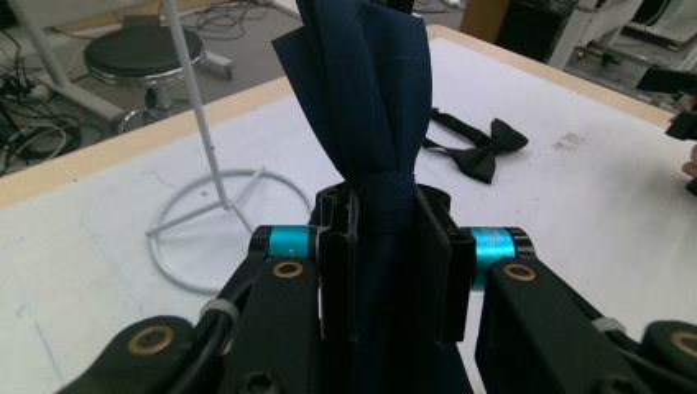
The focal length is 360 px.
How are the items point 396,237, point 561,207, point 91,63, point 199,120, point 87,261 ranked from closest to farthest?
point 396,237, point 199,120, point 87,261, point 561,207, point 91,63

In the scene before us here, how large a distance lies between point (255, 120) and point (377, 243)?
372 millimetres

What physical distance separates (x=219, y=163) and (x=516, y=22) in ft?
7.01

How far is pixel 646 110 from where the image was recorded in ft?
1.70

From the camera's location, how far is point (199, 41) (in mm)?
1072

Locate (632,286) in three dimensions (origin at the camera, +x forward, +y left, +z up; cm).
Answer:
(29.4, -23.5, -7.5)

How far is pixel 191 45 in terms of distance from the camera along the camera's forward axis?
1.05m

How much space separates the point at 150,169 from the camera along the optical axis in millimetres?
350

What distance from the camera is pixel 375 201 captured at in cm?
8.1

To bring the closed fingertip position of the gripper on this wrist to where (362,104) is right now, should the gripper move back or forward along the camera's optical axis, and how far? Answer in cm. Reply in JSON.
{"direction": "back", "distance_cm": 3.6}

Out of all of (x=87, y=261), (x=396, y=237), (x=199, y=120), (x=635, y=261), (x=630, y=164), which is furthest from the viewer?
(x=630, y=164)

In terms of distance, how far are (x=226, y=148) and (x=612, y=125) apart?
494 mm

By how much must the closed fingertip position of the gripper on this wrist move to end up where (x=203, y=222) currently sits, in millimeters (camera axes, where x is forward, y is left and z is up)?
(196, 136, -15)

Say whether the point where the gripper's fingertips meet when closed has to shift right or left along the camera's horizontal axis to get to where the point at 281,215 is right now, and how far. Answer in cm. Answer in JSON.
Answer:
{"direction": "left", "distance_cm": 7.0}

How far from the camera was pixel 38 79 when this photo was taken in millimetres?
1542

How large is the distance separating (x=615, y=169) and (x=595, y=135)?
69 mm

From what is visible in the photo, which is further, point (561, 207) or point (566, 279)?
point (561, 207)

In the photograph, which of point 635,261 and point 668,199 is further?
point 668,199

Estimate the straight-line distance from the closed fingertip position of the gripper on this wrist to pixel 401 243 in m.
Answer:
0.03

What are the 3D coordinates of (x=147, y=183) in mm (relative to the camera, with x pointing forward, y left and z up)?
(336, 191, 13)

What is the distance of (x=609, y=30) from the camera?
2.02m

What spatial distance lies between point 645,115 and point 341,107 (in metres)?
0.61

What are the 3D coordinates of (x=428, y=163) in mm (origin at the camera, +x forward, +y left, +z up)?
(387, -86, 36)

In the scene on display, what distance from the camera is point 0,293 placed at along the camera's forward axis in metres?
0.25

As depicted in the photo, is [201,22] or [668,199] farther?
[201,22]

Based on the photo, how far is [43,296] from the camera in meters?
0.25

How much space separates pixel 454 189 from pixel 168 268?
26.8cm
